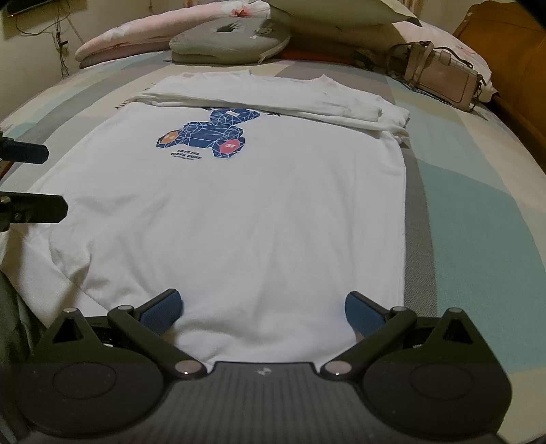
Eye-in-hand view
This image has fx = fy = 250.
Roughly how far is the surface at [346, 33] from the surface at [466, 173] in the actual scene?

The real-world distance between the surface at [346, 33] and the surface at [466, 173] is approximately 61.4cm.

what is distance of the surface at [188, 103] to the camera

The distance from the camera to the surface at [188, 103] is 33.9cm.

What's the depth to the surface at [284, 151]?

From the viewpoint of this photo, the surface at [284, 151] is 24.4cm away.

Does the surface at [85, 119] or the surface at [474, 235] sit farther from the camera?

Comparing the surface at [85, 119] with the surface at [474, 235], the object at greater depth is the surface at [85, 119].

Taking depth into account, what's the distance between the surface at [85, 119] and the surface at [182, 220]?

The segment joining the surface at [85, 119] and the surface at [182, 220] has a length of 37.4cm.

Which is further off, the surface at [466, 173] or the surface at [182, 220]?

Comparing the surface at [466, 173] with the surface at [182, 220], the object at greater depth is the surface at [466, 173].

